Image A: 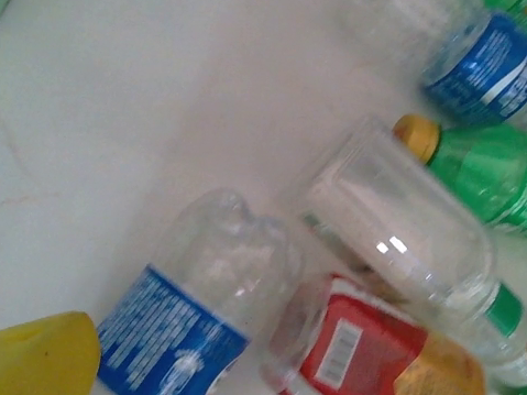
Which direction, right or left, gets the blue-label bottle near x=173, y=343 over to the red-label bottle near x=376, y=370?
right

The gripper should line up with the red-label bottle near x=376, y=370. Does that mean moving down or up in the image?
down

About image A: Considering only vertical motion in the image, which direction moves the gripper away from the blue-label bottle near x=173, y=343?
up

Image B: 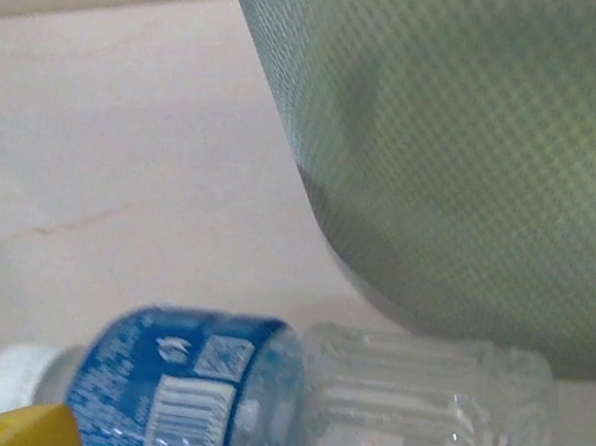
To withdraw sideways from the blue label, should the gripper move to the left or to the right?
right

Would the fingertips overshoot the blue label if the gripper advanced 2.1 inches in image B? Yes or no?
yes

